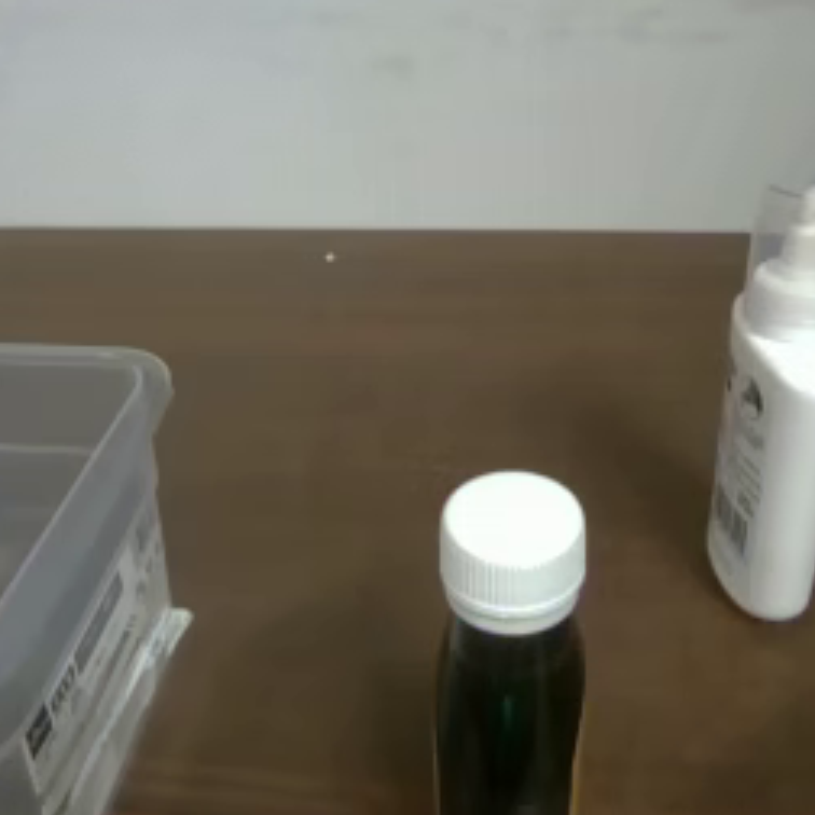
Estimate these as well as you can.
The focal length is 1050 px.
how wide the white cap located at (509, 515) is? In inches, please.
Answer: around 1.1in
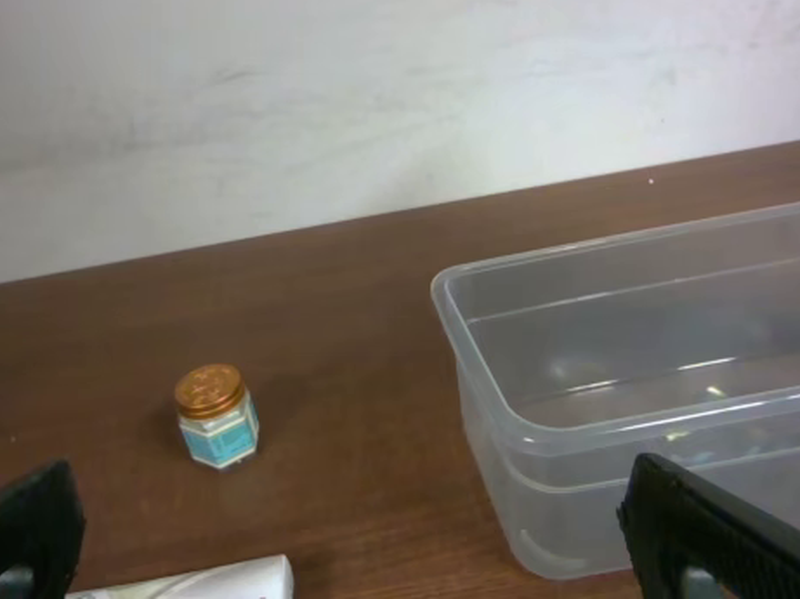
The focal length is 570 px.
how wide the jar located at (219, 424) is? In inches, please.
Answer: around 1.7in
